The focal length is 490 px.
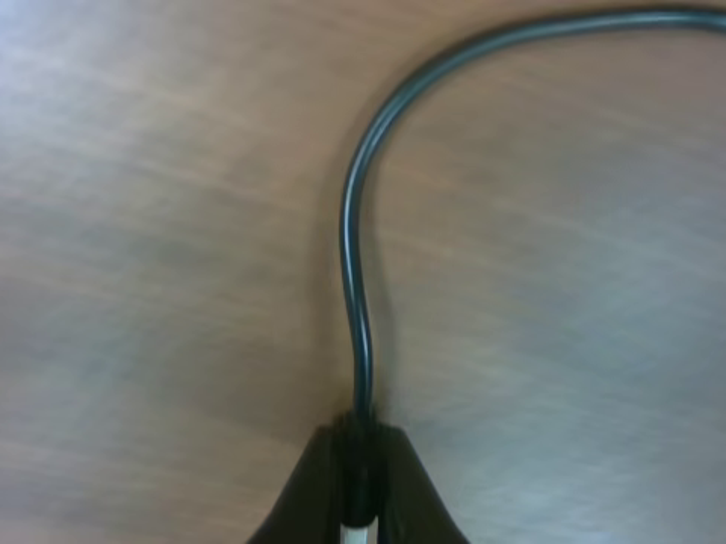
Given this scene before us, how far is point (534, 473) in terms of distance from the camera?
108 millimetres

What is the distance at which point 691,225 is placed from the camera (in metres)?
0.092

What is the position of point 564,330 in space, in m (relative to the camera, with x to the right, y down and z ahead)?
(0.040, 0.012, 0.097)

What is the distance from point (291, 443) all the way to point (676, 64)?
10.0 cm

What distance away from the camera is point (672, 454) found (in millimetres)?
108

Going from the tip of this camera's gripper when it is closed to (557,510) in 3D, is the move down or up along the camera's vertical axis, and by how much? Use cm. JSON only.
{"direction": "down", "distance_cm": 2.0}

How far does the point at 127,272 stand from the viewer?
0.088m

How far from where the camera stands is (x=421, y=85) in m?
0.080

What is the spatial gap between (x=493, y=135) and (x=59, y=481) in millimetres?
109

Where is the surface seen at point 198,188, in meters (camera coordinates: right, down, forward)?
(-0.028, -0.014, 0.084)

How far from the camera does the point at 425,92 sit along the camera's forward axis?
8.2 centimetres

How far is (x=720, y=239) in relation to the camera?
93mm

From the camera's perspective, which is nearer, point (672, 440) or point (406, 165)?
point (406, 165)

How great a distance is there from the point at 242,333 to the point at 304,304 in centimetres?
1.3

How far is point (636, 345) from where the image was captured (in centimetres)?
9.9

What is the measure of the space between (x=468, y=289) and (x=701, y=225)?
0.046 metres

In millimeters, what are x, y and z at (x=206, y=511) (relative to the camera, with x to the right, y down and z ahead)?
(-34, 52, 105)

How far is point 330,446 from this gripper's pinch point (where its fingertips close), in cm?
1.7

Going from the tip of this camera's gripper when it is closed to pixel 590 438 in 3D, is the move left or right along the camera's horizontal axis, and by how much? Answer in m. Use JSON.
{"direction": "right", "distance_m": 0.049}

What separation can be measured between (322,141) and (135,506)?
86mm

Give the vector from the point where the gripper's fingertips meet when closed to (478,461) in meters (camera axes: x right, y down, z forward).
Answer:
(0.025, 0.006, 0.011)

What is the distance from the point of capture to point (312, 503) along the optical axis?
2.53 inches

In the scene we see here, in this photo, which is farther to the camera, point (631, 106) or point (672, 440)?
point (672, 440)

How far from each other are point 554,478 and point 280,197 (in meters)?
0.085

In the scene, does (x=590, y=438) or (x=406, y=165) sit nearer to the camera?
(x=406, y=165)
